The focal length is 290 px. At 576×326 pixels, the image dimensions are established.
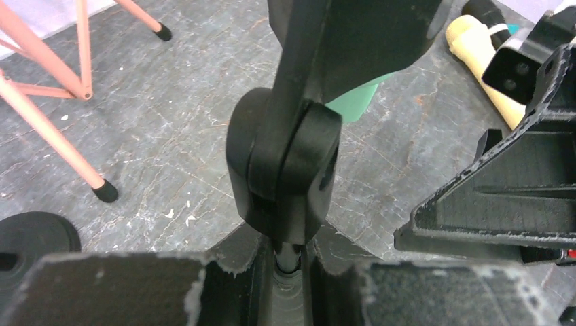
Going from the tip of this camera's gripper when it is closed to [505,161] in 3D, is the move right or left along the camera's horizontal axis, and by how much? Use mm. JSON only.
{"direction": "right", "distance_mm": 107}

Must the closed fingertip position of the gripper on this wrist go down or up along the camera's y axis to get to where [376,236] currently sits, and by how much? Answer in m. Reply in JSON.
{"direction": "down", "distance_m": 0.062}

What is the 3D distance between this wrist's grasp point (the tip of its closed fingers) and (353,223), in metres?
0.201

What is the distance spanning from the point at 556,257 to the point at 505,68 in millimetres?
137

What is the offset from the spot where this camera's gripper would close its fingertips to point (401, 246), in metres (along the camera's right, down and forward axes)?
(0.077, 0.038, 0.051)

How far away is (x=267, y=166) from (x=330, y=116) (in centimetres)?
1.8

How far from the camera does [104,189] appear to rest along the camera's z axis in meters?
0.317

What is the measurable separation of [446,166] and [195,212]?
1.006ft

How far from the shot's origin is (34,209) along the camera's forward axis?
0.332 m

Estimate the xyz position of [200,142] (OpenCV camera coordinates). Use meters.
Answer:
(-0.116, -0.026, 0.368)

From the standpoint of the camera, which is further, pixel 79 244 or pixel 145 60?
pixel 145 60

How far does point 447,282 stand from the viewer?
1.27 inches

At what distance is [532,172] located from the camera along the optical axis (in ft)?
0.457

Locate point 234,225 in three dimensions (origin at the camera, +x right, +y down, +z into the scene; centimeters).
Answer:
(-6.6, 6.9, 32.8)

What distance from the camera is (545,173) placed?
138 millimetres

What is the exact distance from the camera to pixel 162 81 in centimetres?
40.5

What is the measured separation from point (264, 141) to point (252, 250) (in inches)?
1.30

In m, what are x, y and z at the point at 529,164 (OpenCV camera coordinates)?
(0.115, 0.000, 0.141)

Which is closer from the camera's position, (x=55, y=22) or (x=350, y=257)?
(x=350, y=257)

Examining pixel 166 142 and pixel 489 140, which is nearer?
pixel 489 140

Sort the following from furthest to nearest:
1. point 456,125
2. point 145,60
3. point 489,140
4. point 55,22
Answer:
point 55,22
point 145,60
point 456,125
point 489,140

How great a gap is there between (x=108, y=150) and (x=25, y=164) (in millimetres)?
98

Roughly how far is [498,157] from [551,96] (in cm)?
3.8

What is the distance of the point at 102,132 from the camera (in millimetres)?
372

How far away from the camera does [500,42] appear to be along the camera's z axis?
400mm

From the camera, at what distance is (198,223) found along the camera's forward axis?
328 mm

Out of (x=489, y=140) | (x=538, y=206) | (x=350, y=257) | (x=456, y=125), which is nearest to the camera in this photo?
(x=350, y=257)
